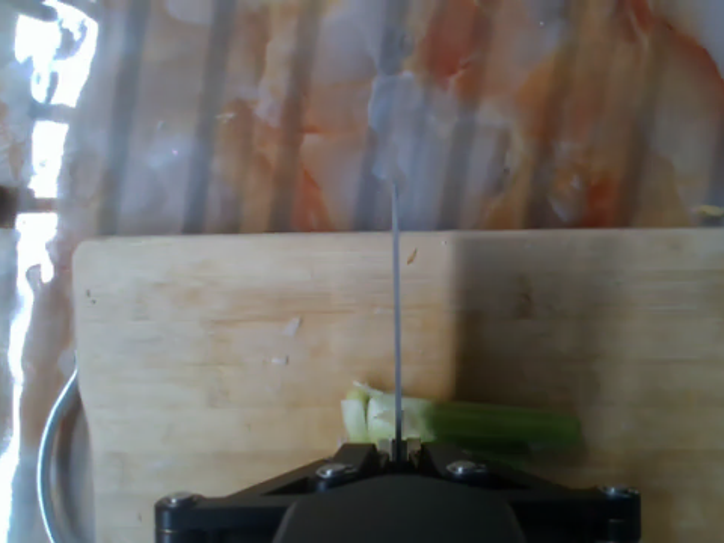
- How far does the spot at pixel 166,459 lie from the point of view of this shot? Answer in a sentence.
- That's 32.1 centimeters.
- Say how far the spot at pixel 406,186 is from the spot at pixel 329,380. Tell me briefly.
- About 9.7 centimeters, straight-line.
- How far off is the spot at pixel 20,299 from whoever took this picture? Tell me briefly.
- Depth: 34.0 centimeters.
